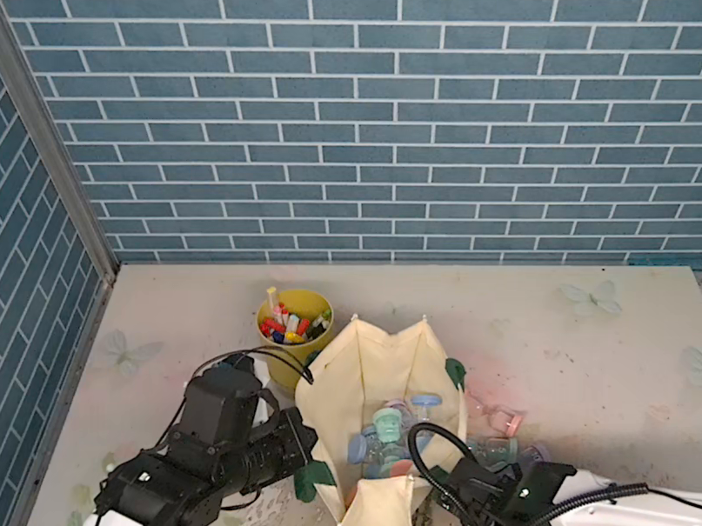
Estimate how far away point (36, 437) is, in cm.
103.7
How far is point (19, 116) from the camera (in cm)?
98.4
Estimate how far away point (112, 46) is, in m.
0.937
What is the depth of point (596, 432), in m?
1.013
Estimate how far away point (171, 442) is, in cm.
58.1
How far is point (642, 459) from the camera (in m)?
0.987
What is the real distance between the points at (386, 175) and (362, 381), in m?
0.375
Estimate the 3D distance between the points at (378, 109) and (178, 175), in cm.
37.1
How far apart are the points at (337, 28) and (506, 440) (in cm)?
65.4
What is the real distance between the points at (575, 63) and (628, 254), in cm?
44.9
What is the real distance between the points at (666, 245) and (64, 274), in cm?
111.4
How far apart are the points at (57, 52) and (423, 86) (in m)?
0.542
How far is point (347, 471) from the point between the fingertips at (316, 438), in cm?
16.1
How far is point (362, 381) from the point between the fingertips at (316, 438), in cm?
20.6
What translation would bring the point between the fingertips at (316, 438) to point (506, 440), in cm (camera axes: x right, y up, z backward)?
26.7, -3.8, -19.3
